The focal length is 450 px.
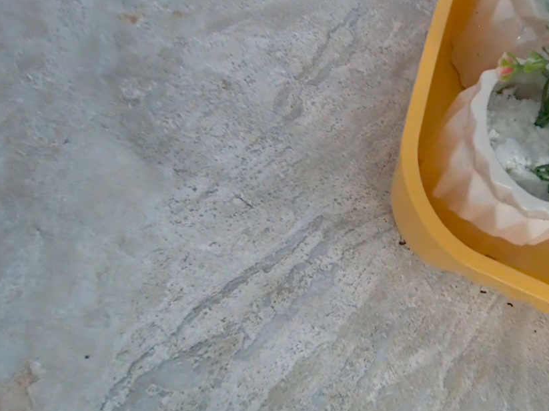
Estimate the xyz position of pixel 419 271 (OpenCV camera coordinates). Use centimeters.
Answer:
(8.6, 3.7, 25.4)

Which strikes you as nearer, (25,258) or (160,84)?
(25,258)

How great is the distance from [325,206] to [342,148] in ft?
0.12

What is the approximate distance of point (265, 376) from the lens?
0.779 feet

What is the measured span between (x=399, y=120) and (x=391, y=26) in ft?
0.23

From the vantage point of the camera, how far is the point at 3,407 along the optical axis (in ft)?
0.77

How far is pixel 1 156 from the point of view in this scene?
262 millimetres

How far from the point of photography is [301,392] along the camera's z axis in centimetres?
23.6

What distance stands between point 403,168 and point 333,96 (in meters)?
0.10

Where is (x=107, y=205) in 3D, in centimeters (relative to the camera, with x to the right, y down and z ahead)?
(-7.8, -0.1, 25.7)

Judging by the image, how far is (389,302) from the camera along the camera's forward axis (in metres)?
0.25

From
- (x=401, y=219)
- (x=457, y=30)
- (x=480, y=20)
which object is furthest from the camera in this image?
(x=457, y=30)

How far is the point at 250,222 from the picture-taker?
257 millimetres

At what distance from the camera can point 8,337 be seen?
0.789ft

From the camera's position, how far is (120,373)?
0.777 feet

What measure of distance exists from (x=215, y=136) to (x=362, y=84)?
0.10 metres

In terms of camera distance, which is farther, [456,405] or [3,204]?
[3,204]

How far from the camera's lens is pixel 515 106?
21.6cm

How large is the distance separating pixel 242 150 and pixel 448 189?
11.8 centimetres

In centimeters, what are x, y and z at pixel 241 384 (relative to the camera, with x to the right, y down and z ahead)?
(-1.3, 8.1, 23.7)

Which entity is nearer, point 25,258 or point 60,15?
point 25,258

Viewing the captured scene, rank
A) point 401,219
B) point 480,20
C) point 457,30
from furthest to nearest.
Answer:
point 457,30 > point 480,20 > point 401,219

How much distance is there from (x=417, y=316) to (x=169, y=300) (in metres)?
0.13
